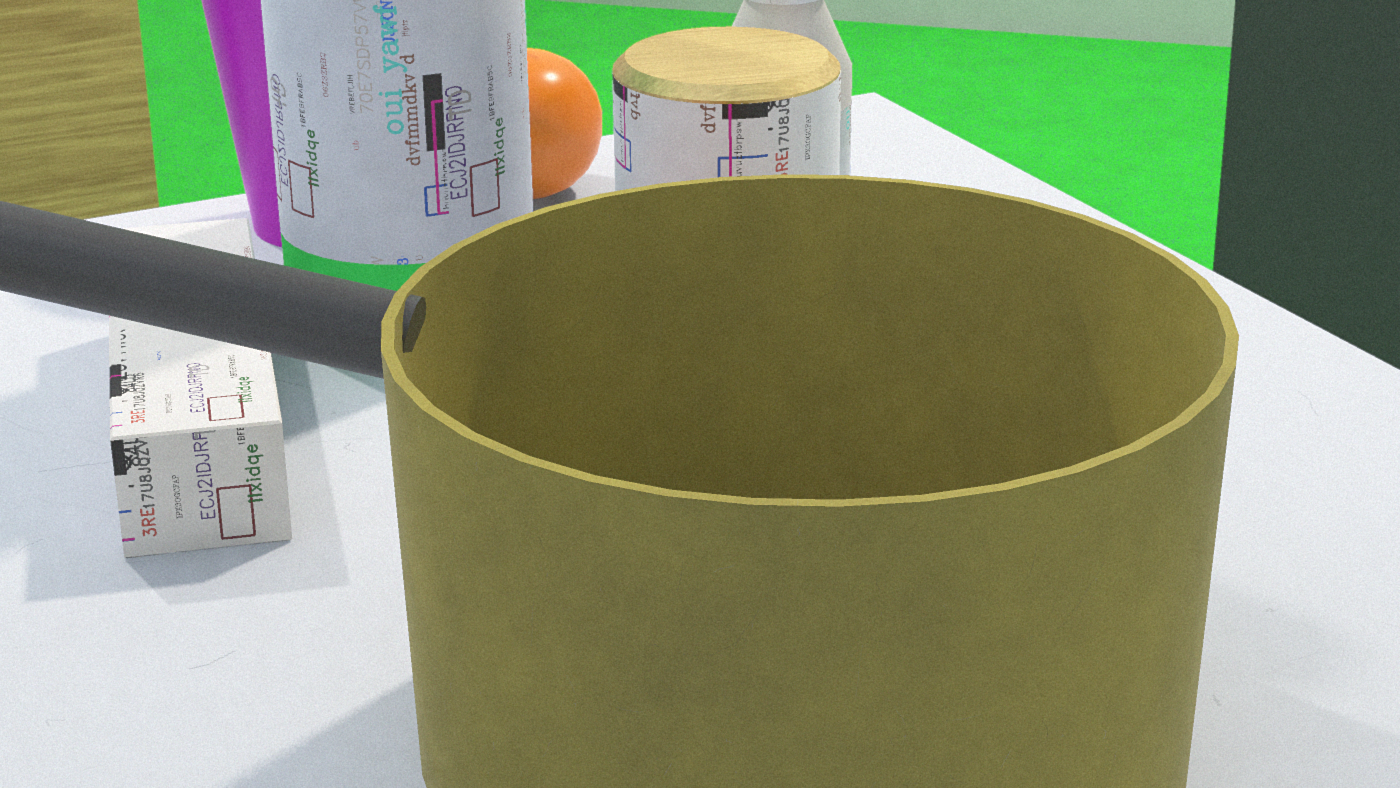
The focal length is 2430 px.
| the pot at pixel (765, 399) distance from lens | 68.7 centimeters |
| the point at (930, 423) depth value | 68.1 centimeters |
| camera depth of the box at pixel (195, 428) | 69.8 centimeters |
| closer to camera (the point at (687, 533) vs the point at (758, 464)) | The point at (687, 533) |
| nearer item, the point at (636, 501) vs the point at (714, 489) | The point at (636, 501) |
